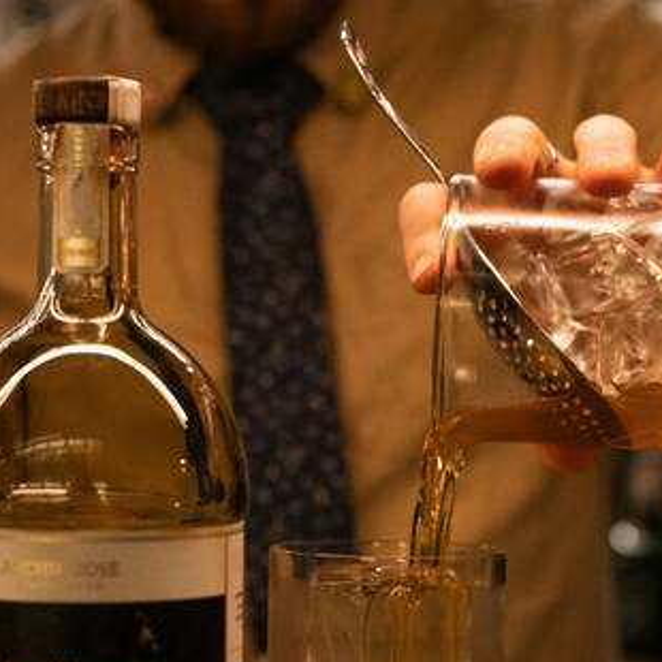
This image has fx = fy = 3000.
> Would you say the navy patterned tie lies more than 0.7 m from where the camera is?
Yes
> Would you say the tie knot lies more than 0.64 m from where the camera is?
Yes
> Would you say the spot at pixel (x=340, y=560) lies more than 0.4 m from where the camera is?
Yes
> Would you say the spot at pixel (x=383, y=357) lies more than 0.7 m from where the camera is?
Yes
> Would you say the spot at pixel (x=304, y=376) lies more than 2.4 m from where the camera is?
No
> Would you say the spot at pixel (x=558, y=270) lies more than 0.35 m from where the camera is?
Yes
